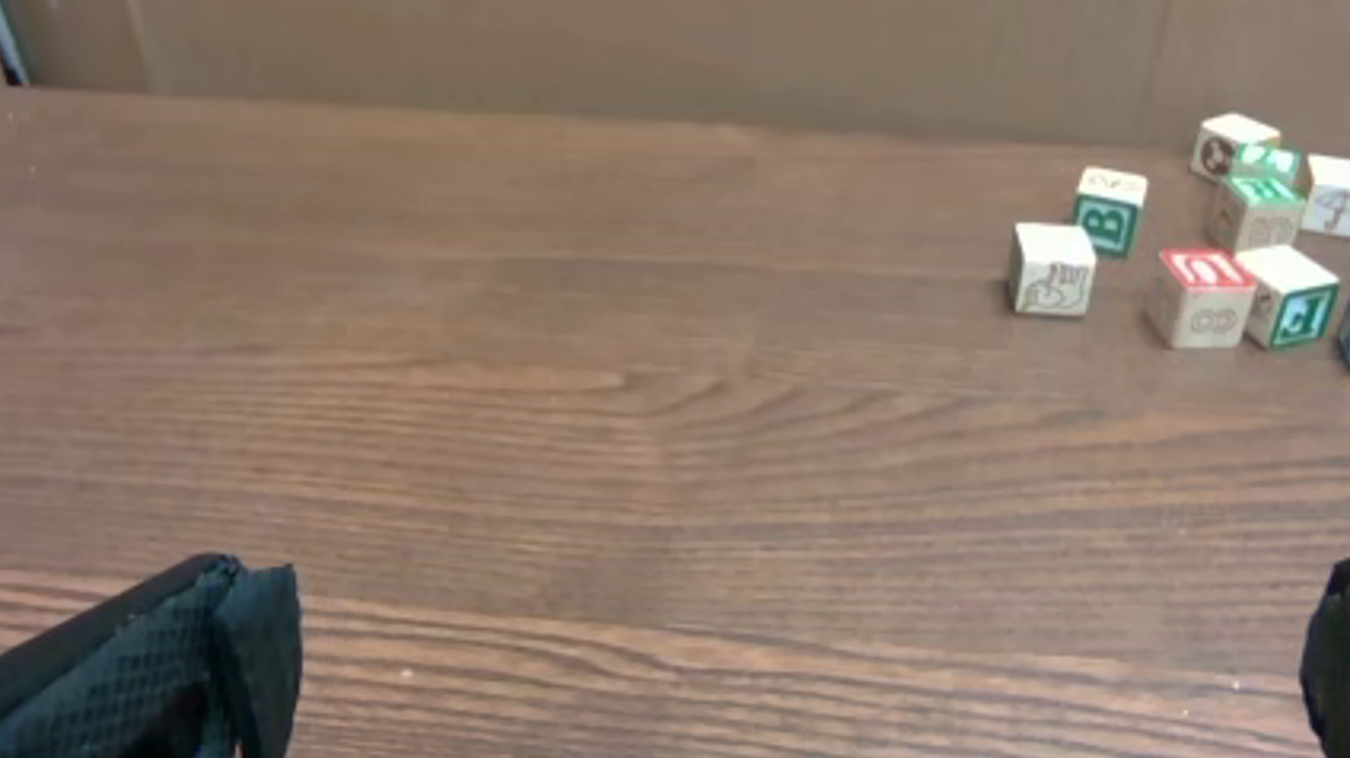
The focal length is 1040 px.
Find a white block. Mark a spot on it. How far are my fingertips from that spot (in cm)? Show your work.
Where the fingertips would meet: at (747, 616), depth ≈ 9.5 cm
White block: at (1055, 253), depth ≈ 43.1 cm
Ahead = object depth − fingertip depth = 43.1 − 9.5 = 33.6 cm
Right of the fingertips ≈ 12.5 cm
Down from the fingertips ≈ -3.2 cm
Total distance = √(ahead² + right² + down²) = √(33.6² + 12.5² + (-3.2)²) = 36.0 cm
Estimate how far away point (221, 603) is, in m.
0.089
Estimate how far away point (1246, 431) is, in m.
0.382
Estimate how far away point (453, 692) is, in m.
0.279
